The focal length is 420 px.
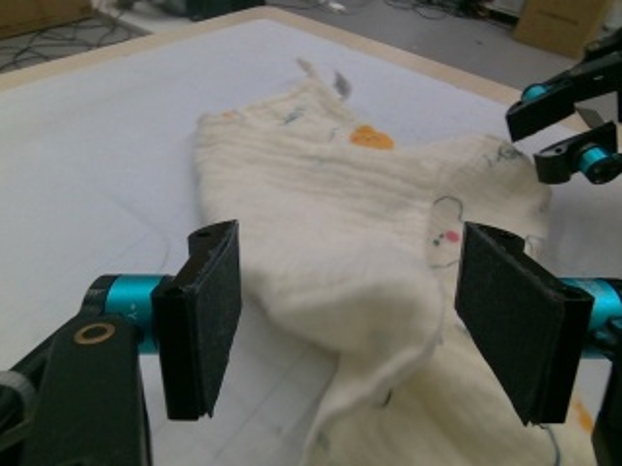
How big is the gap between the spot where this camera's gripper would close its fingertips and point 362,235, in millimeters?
106

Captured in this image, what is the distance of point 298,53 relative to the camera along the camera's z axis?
0.438m

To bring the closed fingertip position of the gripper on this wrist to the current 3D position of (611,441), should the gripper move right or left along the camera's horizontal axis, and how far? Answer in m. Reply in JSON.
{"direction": "right", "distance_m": 0.039}

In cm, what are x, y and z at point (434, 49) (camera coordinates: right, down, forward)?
(69.8, -104.2, 238.5)

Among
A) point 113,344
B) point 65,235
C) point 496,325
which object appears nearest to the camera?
point 113,344

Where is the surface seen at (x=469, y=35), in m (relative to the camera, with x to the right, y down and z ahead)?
(0.996, -1.243, 2.645)

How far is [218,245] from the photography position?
0.293ft

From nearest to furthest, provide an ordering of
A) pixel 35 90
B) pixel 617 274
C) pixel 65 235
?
pixel 65 235 → pixel 617 274 → pixel 35 90

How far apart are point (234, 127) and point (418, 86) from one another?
214 mm

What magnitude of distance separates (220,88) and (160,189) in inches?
5.71

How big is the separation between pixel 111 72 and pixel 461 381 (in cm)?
36.1

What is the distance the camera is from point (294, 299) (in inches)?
6.90

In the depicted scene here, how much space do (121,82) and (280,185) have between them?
0.199 meters

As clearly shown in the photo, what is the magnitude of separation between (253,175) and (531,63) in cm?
268.0

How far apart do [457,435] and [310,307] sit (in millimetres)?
74

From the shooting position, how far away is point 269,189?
0.242 meters

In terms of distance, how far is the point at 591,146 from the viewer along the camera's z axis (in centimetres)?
21.6

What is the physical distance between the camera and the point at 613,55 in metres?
0.238

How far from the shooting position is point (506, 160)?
0.837 feet

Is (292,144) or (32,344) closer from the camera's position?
(32,344)

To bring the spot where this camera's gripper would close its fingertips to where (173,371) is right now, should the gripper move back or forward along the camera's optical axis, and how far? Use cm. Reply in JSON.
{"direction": "back", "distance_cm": 4.2}

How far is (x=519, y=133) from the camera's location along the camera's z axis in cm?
26.3

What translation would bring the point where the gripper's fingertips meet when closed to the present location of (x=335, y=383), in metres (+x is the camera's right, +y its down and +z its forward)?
(0.001, 0.054, 0.058)

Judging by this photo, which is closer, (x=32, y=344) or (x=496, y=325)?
(x=496, y=325)

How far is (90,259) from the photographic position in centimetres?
21.1

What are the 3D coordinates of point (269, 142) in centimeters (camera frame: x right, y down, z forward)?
(-2.7, -5.9, 27.4)

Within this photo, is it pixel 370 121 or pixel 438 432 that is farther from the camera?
pixel 370 121
